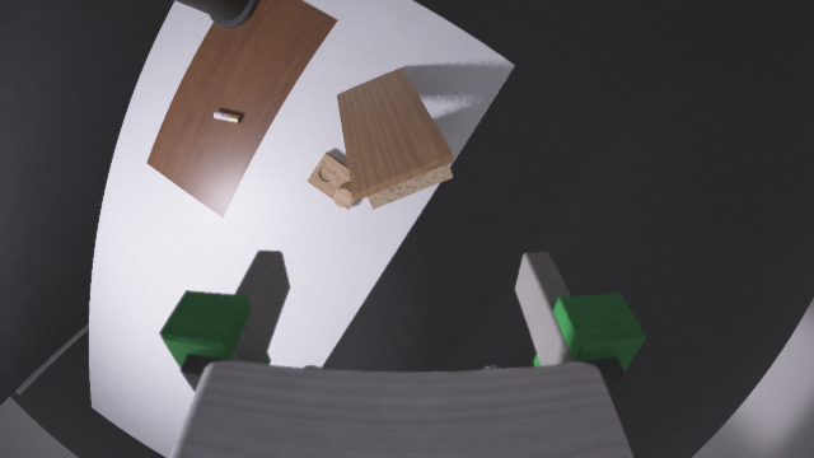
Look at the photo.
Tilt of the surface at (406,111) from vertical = 31 degrees
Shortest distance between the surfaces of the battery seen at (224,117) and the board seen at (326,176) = 16 cm
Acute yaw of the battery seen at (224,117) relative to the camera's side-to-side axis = 17 degrees
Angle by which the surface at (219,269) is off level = 0 degrees
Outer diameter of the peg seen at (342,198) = 3 cm
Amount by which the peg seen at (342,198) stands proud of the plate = 6 cm
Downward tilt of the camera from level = 72 degrees
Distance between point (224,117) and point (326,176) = 21 cm
